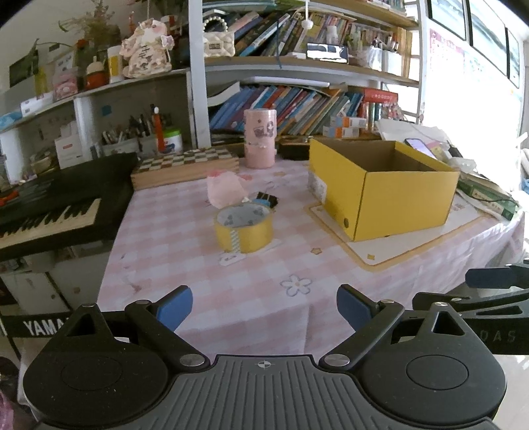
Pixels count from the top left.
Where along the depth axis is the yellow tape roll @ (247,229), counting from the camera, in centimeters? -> 34.5
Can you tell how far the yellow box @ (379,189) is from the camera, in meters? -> 0.334
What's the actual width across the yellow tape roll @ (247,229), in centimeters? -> 8.6
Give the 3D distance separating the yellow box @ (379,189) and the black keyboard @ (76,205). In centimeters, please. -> 66.2
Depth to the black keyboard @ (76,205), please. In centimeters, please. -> 48.7
